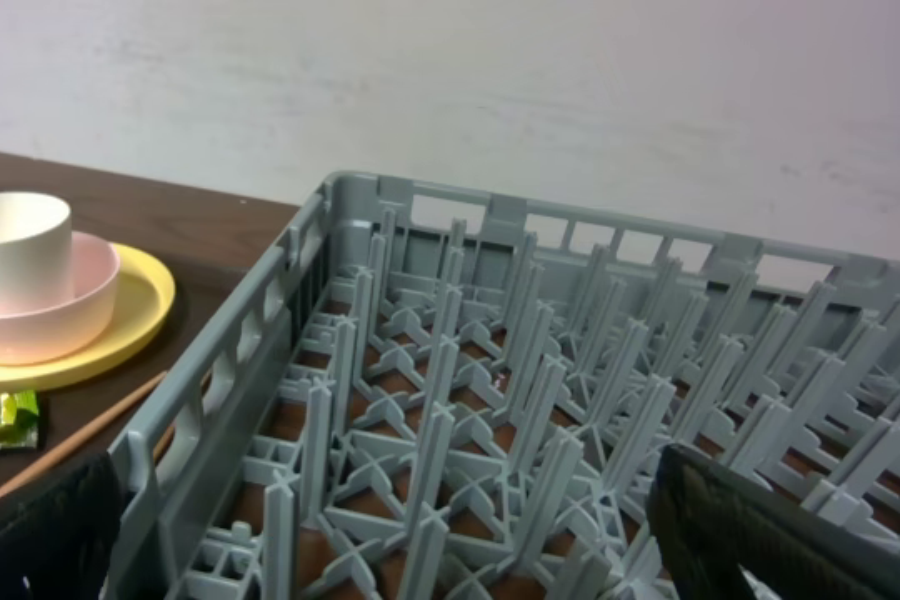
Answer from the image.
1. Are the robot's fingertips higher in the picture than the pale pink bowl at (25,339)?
no
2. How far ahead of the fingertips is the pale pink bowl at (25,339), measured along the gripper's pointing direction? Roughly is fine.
21 cm
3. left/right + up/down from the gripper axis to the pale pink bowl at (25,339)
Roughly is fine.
21 cm left and 9 cm down
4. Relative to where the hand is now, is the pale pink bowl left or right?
left
